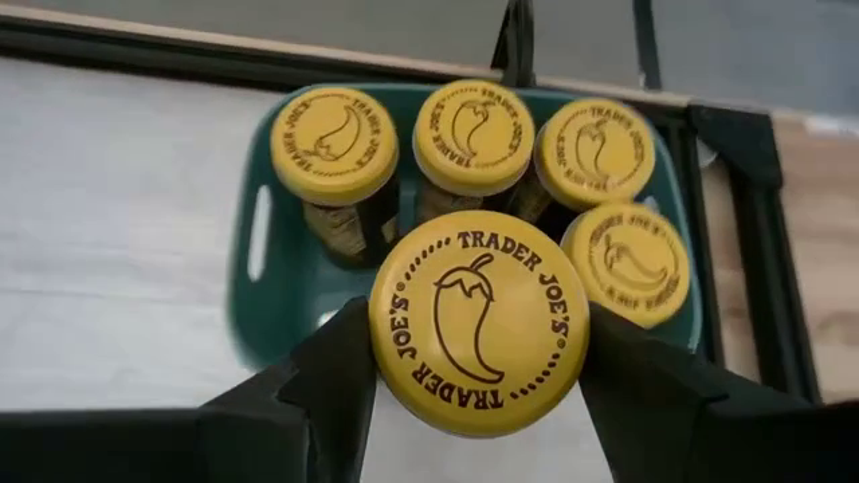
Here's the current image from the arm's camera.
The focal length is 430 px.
Looking at the yellow-lidded jar, how wide is it?
Options: 76 mm | 28 mm | 46 mm
46 mm
Compute the norm of the vector from the teal bin at [275, 287] to the yellow-lidded jar at [479, 319].
Options: 165 mm | 512 mm | 93 mm | 290 mm
165 mm
Let me know the depth of the teal bin.
Options: 223 mm | 332 mm | 151 mm
223 mm
